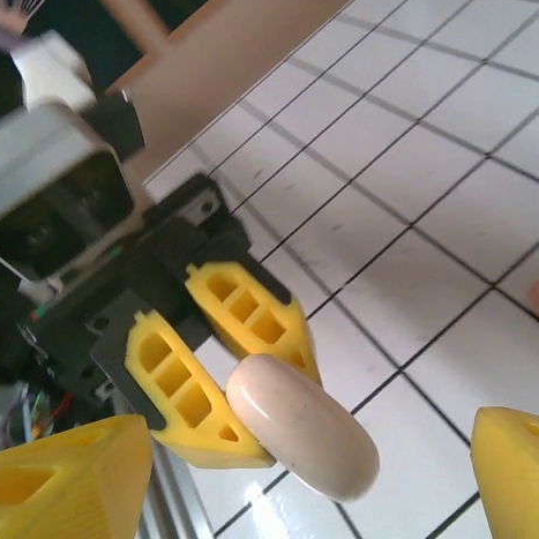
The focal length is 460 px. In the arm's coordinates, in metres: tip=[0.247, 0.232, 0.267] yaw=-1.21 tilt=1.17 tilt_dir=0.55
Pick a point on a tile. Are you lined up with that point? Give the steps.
Tile: pixel (498, 359)
Going straight down, the gripper lands at: (378, 483)
Error right in the image ≈ 0.042 m
Error up in the image ≈ 0.120 m
Image right, in the arm's axes = (cos(yaw), sin(yaw)) = (cos(-1.21), sin(-1.21)) = (0.353, -0.936)
Image up, in the arm's axes = (-sin(yaw), cos(yaw)) = (0.936, 0.353)
Move = error right × image right + error up × image up = 0.042 × (0.353, -0.936) + 0.120 × (0.936, 0.353) = (0.127, 0.003) m
New position = tip + move = (0.247, 0.232) + (0.127, 0.003) = (0.374, 0.235) m
Distance to move = √(0.127² + 0.003²) = 0.127 m
Lined up (within 0.02 m)? 0.127 ≥ 0.02, so no
